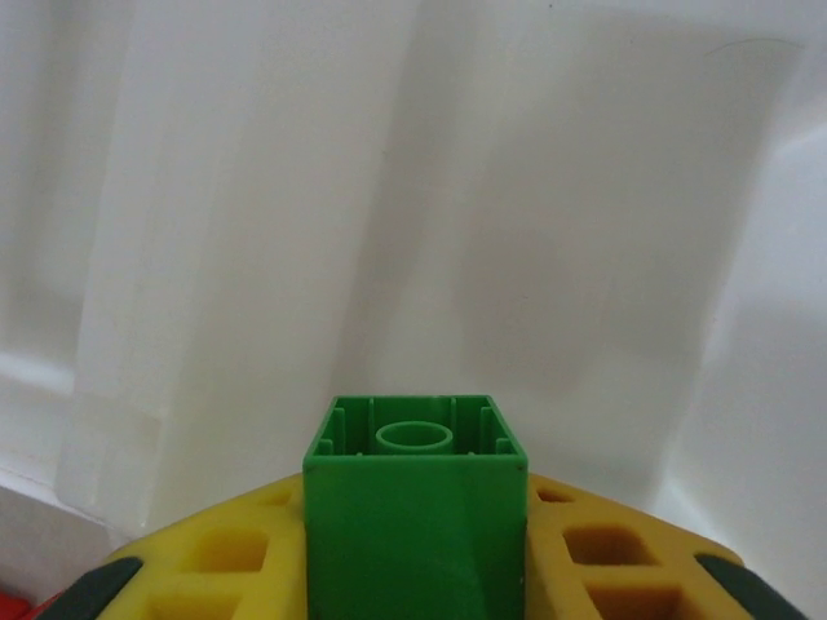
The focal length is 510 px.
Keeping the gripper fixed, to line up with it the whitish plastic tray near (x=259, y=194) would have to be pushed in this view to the right.
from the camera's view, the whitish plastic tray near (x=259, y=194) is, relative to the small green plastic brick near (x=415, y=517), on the left.
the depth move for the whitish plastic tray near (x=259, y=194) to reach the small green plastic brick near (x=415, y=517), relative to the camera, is closer
